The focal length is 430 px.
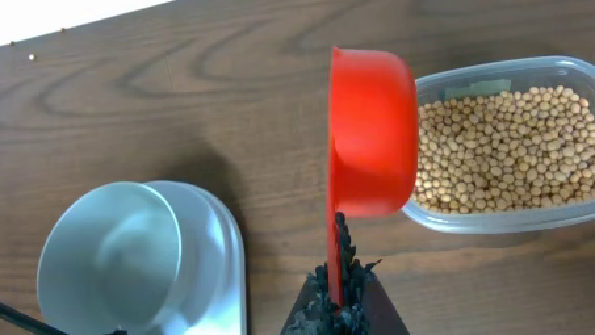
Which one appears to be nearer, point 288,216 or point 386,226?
point 386,226

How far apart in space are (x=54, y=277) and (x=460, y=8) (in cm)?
42.6

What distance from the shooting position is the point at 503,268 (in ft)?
1.041

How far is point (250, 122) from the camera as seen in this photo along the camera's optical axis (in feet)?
1.404

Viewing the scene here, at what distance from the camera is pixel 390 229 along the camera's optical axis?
0.353 m

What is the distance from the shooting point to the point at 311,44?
44.0 centimetres

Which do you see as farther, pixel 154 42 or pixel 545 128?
pixel 154 42

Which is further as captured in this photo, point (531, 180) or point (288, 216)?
point (288, 216)

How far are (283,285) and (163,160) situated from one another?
18.0 cm

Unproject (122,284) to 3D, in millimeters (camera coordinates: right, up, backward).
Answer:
(-145, -98, -370)

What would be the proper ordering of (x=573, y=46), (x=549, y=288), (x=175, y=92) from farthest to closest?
(x=175, y=92) > (x=573, y=46) > (x=549, y=288)

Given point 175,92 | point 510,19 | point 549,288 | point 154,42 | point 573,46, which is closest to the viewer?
point 549,288

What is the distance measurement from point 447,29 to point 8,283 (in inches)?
19.68

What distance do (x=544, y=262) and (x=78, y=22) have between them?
0.575 meters

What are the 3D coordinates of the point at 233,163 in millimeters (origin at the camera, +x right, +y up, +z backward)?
(-61, 4, -418)

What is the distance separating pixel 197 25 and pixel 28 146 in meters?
0.235

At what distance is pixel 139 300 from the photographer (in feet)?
1.184

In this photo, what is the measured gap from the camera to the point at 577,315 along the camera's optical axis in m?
0.293

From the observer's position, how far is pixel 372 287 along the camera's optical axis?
0.082m

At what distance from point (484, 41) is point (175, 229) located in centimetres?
32.6

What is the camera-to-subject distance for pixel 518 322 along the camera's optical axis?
30.3 cm

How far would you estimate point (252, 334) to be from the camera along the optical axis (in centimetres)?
35.7

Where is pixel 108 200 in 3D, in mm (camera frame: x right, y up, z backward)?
(-150, -26, -352)
